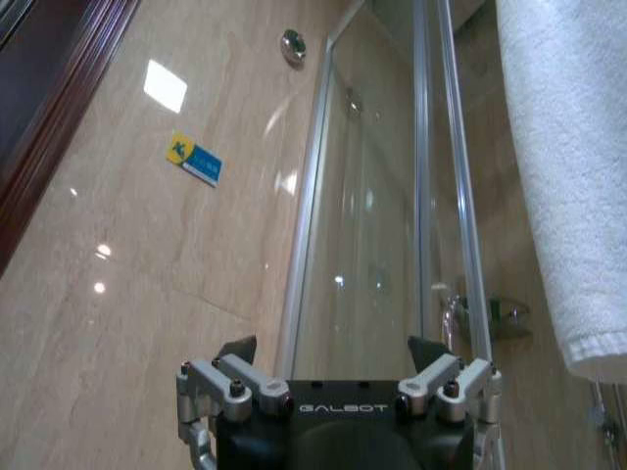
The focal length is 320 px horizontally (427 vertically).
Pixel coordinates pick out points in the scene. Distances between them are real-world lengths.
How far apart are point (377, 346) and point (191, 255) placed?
41.1 centimetres

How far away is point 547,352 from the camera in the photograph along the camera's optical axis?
1011 millimetres

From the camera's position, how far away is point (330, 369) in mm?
618

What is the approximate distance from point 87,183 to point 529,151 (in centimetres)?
72.1

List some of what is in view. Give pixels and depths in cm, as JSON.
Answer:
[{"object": "glossy tiled wall", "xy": [147, 295], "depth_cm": 61.6}]

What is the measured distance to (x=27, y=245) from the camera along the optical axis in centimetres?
53.2

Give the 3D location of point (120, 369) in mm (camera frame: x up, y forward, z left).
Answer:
(-166, 562, 343)

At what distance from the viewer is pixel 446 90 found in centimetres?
60.5

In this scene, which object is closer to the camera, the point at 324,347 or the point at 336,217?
the point at 324,347

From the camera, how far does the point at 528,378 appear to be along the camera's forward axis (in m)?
1.032

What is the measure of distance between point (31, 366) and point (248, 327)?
363 mm

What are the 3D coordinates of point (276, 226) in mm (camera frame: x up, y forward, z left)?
(32, 831, 101)

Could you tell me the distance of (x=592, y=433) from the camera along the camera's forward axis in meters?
0.865

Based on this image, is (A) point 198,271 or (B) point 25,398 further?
(A) point 198,271

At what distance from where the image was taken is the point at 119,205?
0.627 m

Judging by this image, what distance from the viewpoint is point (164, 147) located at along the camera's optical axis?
2.327ft

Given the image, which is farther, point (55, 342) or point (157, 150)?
point (157, 150)

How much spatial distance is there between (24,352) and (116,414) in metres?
0.151
